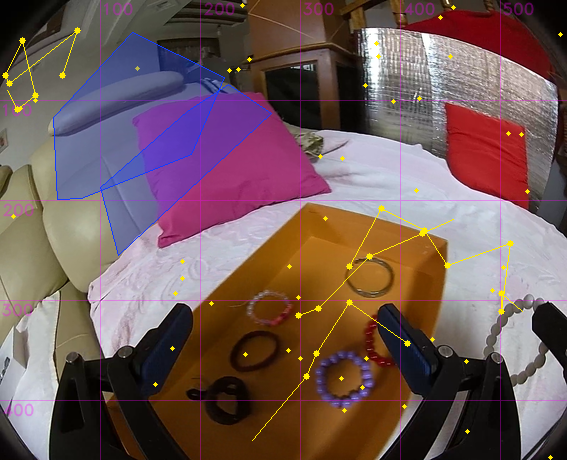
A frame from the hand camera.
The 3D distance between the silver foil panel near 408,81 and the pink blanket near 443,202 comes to 0.650 m.
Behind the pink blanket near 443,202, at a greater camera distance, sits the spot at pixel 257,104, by 0.075 m.
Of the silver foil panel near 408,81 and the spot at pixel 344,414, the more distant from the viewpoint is the silver foil panel near 408,81.
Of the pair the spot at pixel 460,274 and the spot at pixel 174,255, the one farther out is the spot at pixel 174,255.
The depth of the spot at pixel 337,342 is 0.198 m.
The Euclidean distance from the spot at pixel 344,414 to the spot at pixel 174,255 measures 0.357 m.
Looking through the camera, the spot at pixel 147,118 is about 0.381 m away.
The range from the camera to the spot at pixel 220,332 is 0.221 m.
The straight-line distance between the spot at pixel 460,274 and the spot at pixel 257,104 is 0.576 m.
